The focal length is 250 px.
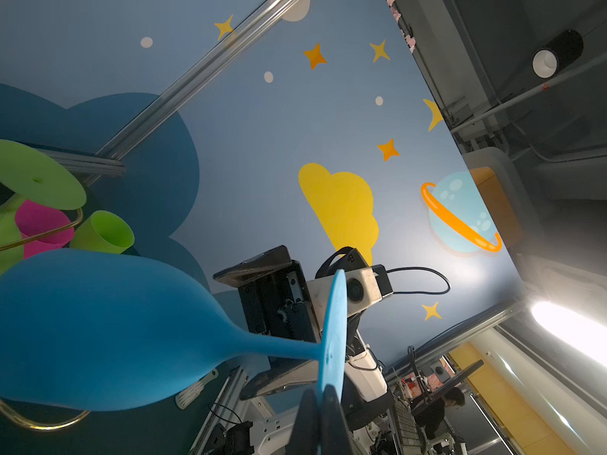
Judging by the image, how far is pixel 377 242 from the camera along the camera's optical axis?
2.538 ft

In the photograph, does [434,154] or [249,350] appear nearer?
[249,350]

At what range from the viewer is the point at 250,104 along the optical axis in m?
0.743

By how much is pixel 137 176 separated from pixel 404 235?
2.676 feet

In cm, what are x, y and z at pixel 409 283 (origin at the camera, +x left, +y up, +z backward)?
(-34.1, -17.0, -78.4)

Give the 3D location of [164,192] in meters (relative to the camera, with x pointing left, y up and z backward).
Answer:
(0.412, 0.095, -0.802)

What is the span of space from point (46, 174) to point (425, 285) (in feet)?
2.789

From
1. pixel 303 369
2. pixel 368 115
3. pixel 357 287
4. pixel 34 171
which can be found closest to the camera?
pixel 303 369

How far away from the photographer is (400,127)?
71.9 centimetres

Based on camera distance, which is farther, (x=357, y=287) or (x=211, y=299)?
(x=357, y=287)

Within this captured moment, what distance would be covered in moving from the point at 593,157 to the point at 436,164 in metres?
2.096

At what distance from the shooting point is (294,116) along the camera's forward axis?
739 millimetres

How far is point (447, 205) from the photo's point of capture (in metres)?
0.740

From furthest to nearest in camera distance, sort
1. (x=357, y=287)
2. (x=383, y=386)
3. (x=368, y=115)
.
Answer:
(x=368, y=115) → (x=383, y=386) → (x=357, y=287)

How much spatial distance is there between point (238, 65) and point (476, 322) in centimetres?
99.6

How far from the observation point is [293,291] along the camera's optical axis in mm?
243

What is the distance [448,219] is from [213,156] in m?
0.718

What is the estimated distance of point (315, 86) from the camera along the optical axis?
722mm

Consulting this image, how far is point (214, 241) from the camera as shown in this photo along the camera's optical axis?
81.4 centimetres

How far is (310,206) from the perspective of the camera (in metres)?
0.774

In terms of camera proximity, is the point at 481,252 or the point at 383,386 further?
the point at 481,252

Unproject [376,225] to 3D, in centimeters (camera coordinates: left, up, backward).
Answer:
(-22.5, 0.2, -76.6)

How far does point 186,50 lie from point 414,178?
65.5 centimetres
